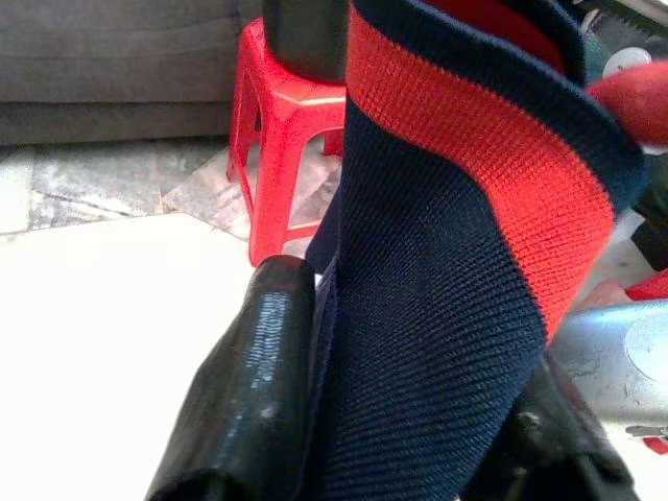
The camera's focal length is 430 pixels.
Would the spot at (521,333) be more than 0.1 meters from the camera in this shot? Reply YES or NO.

NO

